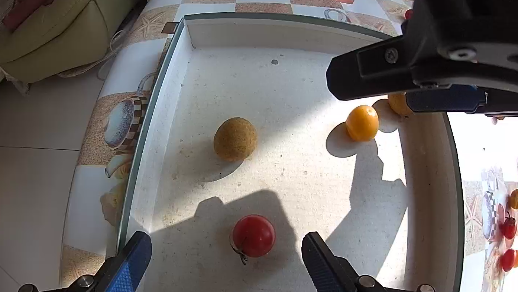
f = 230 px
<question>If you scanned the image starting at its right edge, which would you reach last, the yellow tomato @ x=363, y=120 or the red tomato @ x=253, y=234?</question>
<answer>the red tomato</answer>
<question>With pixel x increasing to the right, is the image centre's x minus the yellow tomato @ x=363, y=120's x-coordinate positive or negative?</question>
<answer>negative</answer>
